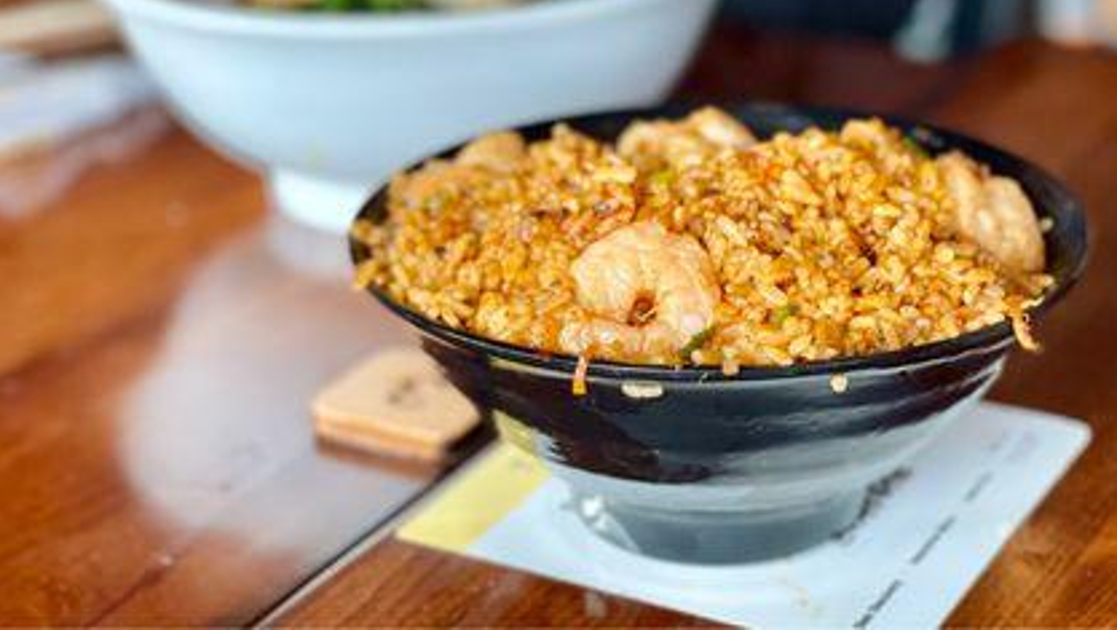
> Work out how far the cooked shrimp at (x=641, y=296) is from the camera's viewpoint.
The depth is 60.3 centimeters.
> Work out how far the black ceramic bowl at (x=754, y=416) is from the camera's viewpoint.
The depth is 58.4 centimeters.
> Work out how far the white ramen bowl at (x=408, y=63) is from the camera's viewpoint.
The depth is 79.0 centimeters.
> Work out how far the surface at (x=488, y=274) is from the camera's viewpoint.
The depth is 62.3 centimeters.
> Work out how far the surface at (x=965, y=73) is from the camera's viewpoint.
The depth is 95.4 centimeters.
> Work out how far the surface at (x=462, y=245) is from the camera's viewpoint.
The depth is 63.3 centimeters.
